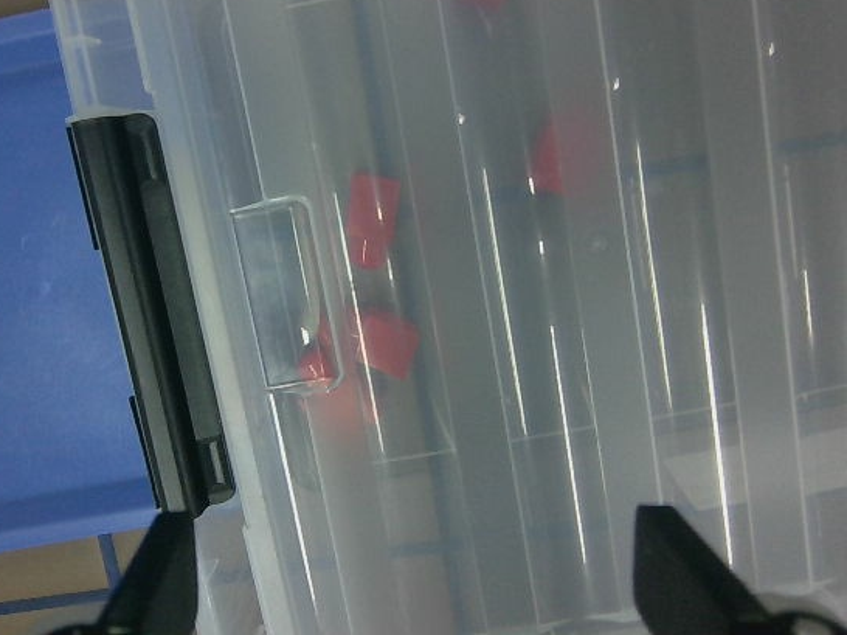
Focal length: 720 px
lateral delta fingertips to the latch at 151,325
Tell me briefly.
Roughly 0.100 metres to the left.

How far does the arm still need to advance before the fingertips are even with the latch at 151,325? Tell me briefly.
Approx. 0.146 metres.

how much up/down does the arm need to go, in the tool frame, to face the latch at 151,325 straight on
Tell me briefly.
That's 0.016 metres up, gripper frame.

